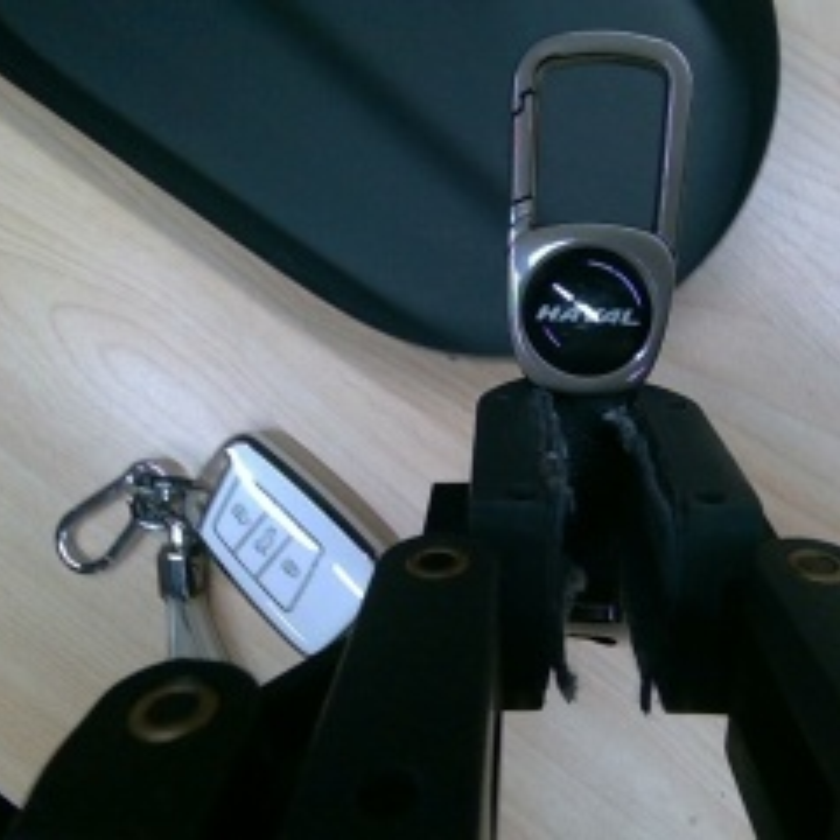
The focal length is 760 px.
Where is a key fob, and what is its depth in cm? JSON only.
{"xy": [292, 547], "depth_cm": 22.3}
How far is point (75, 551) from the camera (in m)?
0.242
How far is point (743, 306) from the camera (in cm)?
23.2
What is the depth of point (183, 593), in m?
0.238
